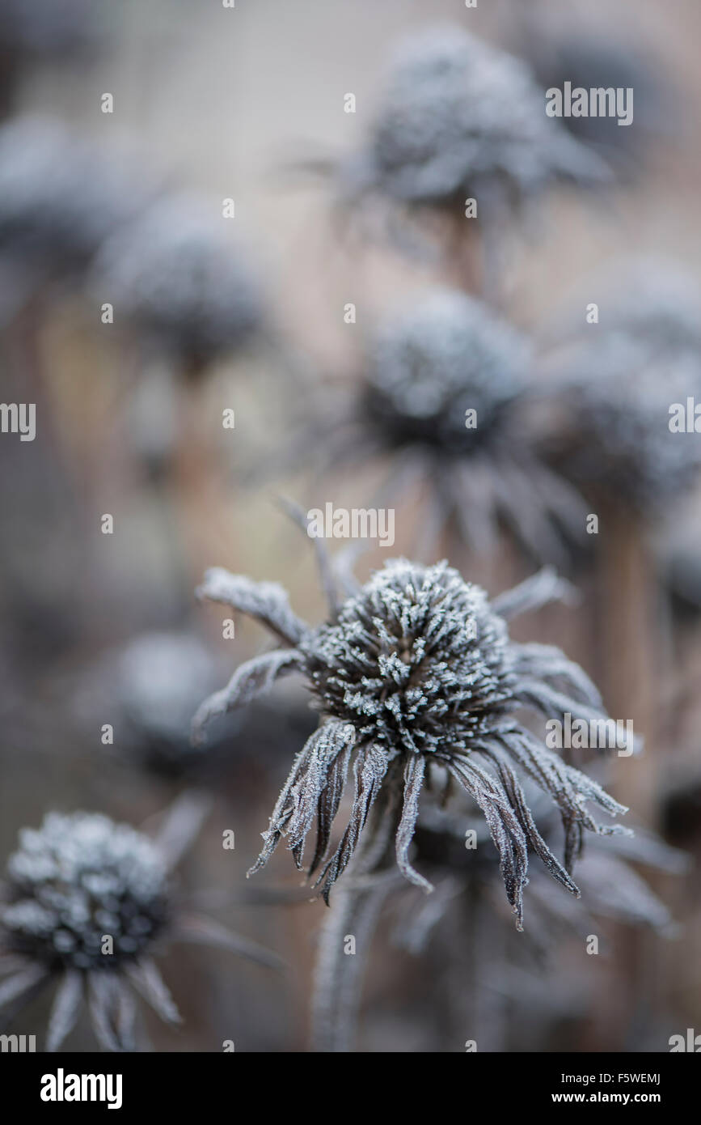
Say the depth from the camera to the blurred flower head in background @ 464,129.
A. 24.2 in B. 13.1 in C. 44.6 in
B.
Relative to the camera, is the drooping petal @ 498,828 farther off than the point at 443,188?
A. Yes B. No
B.
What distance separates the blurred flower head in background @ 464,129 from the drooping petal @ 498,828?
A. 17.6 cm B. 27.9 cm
A.
